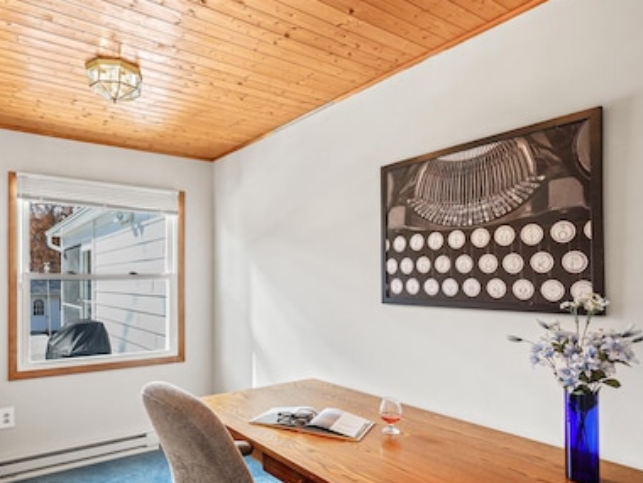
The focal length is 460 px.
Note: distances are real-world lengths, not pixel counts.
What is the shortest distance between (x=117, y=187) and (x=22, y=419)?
70.6 inches

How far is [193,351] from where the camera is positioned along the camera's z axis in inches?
147

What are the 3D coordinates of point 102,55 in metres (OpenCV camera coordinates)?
(-1.03, -0.86, 2.12)

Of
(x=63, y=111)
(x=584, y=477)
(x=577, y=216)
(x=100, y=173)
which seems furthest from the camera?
(x=100, y=173)

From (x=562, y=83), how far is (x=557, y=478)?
1.39 m

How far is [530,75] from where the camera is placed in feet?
6.55

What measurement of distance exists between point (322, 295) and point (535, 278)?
1276 mm

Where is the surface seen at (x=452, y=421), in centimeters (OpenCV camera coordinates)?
(56, 79, 203)

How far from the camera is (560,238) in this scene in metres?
1.82

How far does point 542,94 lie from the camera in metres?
1.96

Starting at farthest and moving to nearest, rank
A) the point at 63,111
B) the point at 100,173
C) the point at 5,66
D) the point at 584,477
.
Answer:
the point at 100,173 > the point at 63,111 > the point at 5,66 > the point at 584,477

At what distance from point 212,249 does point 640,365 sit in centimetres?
306

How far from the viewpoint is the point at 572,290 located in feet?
5.81

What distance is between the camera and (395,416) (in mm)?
1790

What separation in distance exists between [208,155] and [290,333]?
5.65ft

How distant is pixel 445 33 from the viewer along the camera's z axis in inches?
85.5

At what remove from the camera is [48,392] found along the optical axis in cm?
296

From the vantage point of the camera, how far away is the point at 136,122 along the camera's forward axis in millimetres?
3026

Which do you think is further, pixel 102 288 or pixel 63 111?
pixel 102 288

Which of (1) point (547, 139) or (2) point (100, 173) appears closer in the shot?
(1) point (547, 139)

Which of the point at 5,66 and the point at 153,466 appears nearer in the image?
the point at 5,66

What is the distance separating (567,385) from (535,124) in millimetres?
1013

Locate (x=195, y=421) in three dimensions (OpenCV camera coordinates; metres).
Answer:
(-0.32, 0.45, 1.09)
